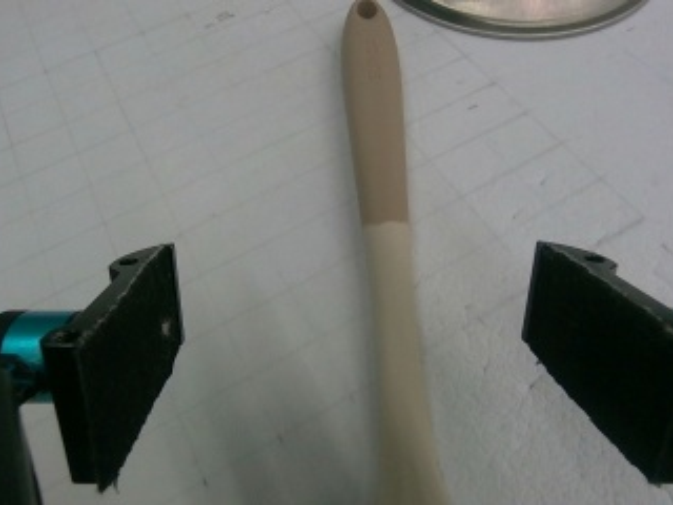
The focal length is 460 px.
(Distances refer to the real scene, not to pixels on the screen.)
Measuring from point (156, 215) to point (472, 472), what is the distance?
13.3cm

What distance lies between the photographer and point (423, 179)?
172 mm

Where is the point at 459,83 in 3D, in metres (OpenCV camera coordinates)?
(0.051, -0.071, 0.196)

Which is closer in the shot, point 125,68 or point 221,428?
point 221,428

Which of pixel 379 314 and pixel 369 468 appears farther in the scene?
pixel 379 314

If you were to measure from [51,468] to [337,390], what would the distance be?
8.3 centimetres

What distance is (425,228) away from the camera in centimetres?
16.3

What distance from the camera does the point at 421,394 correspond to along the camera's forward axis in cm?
13.5

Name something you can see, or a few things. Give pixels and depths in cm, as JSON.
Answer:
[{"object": "handle", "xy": [390, 221], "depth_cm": 16.1}]

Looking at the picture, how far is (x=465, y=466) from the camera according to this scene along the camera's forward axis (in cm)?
12.7

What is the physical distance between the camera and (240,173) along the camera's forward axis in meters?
0.174

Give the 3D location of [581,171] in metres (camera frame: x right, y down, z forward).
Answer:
(0.090, -0.030, 0.174)

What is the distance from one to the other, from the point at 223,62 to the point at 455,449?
181mm

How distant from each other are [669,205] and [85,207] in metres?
0.212

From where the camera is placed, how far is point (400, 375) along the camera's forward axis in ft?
0.451

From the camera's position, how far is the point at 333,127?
185 mm

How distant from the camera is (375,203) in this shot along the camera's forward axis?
0.533 feet
